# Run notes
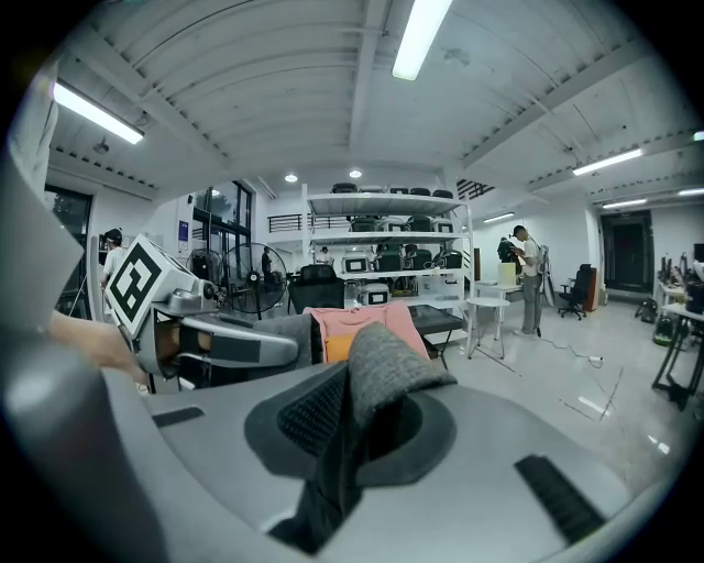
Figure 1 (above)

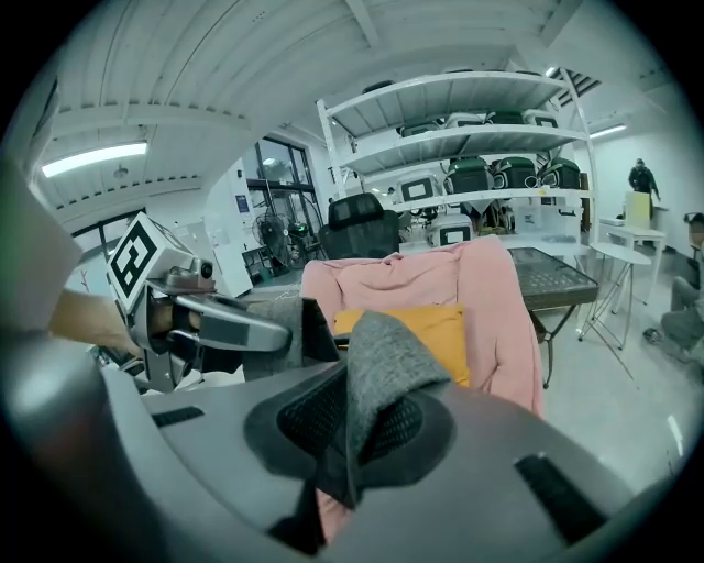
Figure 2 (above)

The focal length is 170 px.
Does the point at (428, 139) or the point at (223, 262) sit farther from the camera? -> point at (223, 262)
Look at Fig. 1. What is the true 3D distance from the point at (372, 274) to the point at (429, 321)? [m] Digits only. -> 0.8
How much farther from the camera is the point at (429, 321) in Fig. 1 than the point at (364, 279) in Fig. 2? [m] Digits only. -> 0.7
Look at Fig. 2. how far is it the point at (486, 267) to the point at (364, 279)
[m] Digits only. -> 0.3
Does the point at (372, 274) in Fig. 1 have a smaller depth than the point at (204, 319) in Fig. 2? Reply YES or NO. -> NO.
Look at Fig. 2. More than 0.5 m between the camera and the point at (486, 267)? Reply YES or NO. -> NO.
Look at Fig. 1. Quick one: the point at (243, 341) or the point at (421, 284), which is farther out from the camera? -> point at (421, 284)
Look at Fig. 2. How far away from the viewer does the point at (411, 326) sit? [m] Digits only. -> 0.4
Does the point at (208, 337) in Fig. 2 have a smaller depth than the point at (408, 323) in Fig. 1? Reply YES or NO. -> YES.
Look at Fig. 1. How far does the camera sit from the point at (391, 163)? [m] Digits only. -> 2.2
